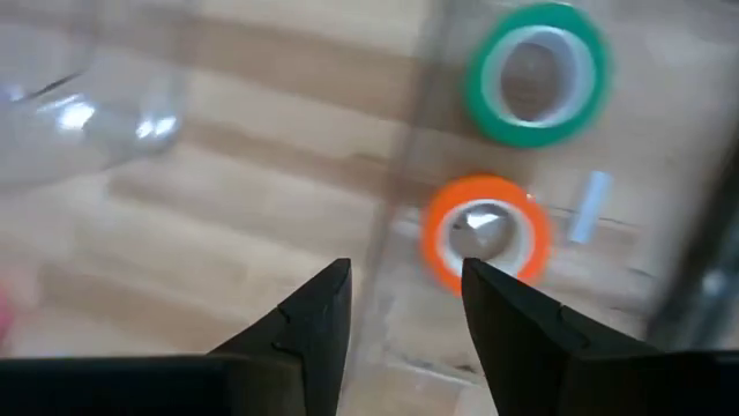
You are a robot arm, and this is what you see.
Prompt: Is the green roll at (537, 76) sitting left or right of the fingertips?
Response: right

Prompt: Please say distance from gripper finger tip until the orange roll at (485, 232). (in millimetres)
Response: 114 millimetres

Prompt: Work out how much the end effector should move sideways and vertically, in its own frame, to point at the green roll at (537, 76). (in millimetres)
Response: right 71 millimetres / up 52 millimetres

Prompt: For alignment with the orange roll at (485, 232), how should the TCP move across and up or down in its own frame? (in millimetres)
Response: right 51 millimetres / down 31 millimetres

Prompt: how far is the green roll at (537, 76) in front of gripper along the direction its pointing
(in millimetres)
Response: 104 millimetres

